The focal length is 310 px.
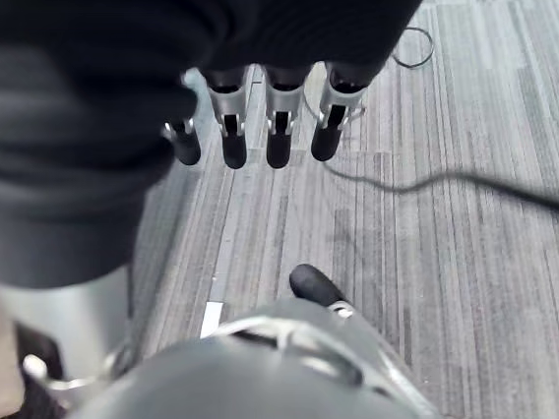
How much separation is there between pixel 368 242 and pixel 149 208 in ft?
1.527

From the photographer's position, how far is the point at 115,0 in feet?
0.154

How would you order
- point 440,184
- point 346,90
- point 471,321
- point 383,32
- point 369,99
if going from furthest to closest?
1. point 369,99
2. point 440,184
3. point 471,321
4. point 346,90
5. point 383,32

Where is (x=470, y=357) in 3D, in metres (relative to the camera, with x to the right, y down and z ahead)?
(0.292, 0.226, 0.463)

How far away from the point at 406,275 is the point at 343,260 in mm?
108

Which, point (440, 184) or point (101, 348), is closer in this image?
point (101, 348)

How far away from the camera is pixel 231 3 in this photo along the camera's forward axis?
6.0 centimetres

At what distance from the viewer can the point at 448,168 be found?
0.605m

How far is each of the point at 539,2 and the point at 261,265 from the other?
901 mm

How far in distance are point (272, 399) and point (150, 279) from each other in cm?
52.1

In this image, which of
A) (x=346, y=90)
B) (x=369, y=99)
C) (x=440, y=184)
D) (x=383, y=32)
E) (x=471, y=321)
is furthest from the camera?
(x=369, y=99)

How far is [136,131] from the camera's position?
6.1cm

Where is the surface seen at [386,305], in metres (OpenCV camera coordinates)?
(0.179, 0.162, 0.512)

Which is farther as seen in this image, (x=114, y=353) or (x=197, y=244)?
(x=197, y=244)

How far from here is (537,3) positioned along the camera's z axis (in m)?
0.759

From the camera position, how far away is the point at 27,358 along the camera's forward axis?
0.297 feet

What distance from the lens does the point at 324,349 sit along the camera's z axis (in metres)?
0.206

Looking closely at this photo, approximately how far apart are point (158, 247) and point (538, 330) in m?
0.671

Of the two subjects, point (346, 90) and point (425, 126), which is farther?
point (425, 126)

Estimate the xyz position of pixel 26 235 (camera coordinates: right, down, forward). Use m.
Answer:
(-0.050, 0.005, 0.061)

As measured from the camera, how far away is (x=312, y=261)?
1.851 feet

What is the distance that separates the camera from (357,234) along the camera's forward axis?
0.573 m

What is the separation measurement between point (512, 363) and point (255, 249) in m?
0.444
